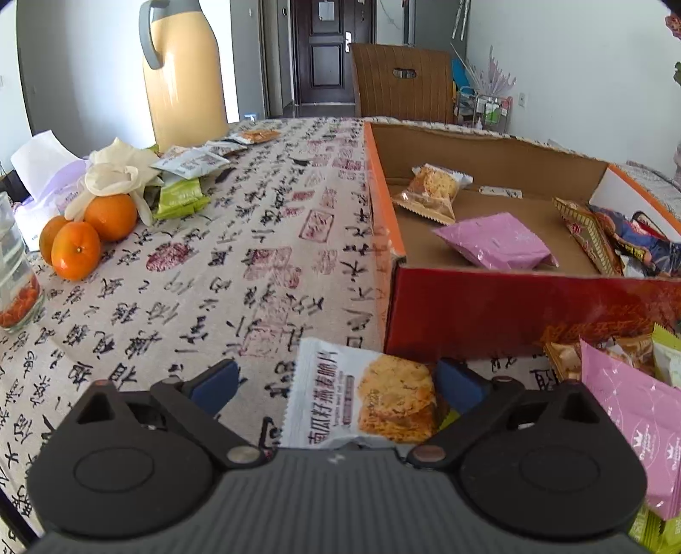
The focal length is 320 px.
(1) What's the distance from my viewpoint to the white crisp packet seen at <362, 393>?
1: 13.3cm
2: 7.6cm
Solution: 1
(2) What's the range from the camera to the spot at pixel <165, 132>?
1: 240.8cm
2: 135.5cm
3: 76.3cm
4: 42.9cm
Solution: 4
(3) what depth is the spot at pixel <109, 274> at
1: 13.1cm
2: 22.2cm
Solution: 2
(4) I'd like the distance from the camera to the spot at pixel <265, 80>.
1: 419.1cm
2: 285.6cm
3: 194.6cm
4: 615.0cm
Solution: 2
(5) Report the depth value at the spot at pixel <552, 63>.
1: 187.6cm
2: 102.8cm
Solution: 2
(6) What's the z-distance of the spot at pixel <552, 362> from the camera?
1: 9.3cm
2: 14.3cm
Solution: 2
(7) does the spot at pixel <568, 270> sit further than 40cm away from the lens
1: Yes
2: No
Solution: 2
(8) Does the gap between the lens and the spot at pixel <259, 132> exceed 30cm?
1: Yes
2: No
Solution: 1
